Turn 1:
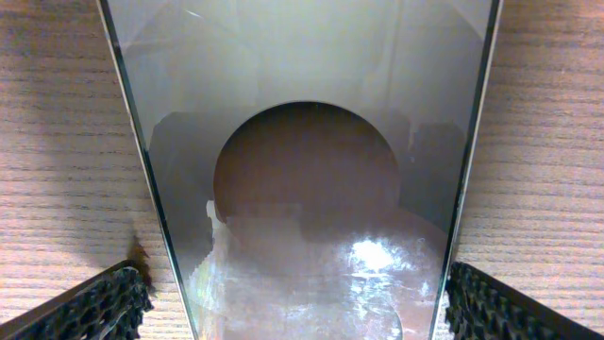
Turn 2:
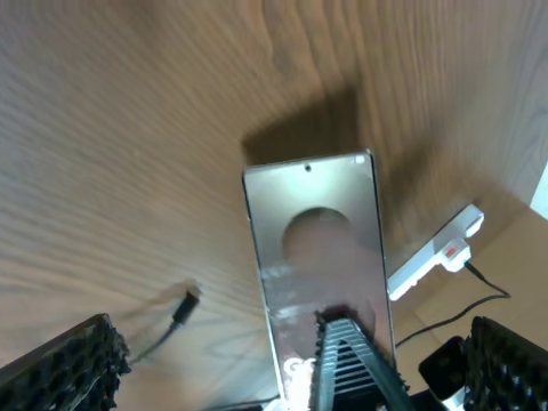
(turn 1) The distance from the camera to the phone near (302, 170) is 75 mm.
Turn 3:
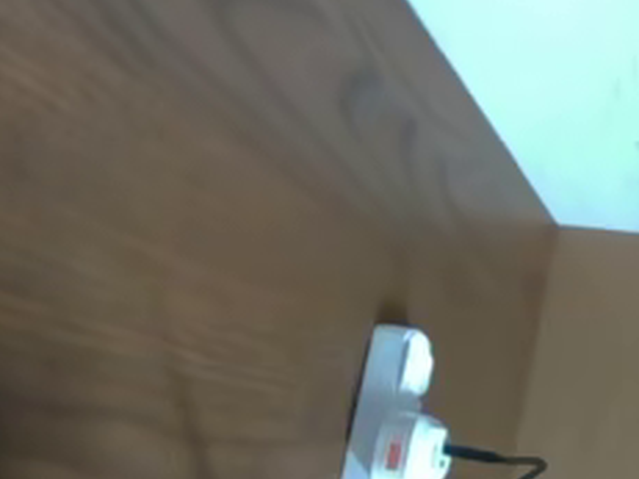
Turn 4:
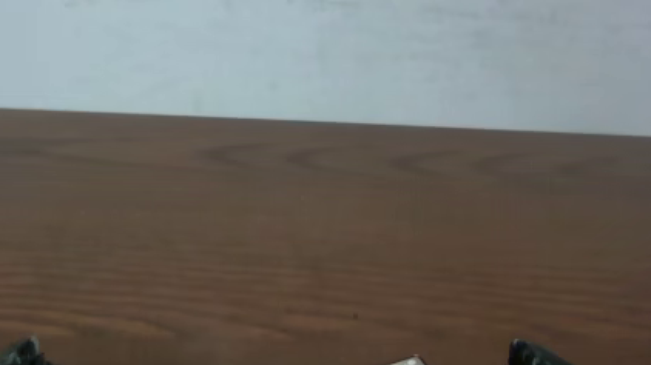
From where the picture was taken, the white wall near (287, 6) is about 560 mm away.
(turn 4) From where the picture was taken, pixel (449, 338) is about 335 mm away.
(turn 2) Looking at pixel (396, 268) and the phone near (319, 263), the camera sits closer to the phone near (319, 263).
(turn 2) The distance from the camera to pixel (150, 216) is 226 mm.
